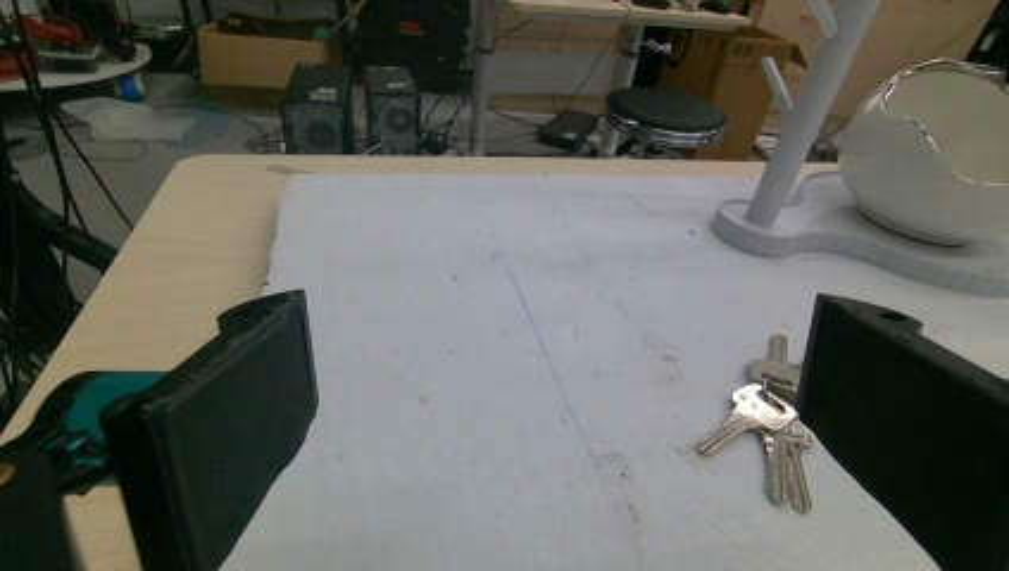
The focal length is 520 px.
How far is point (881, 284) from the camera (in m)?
0.336
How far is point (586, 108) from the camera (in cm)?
252.9
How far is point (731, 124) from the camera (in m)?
2.288
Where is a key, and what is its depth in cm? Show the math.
Pixel: (755, 415)
Opposite edges: (733, 392), (746, 430)
Apparent size = sqrt((746 - 733)^2 + (430 - 392)^2) = 40 px
Actual size: about 1.9 cm
Distance from the camera = focal length * actual size / apparent size = 520 * 1.9 / 40 = 24.7 cm
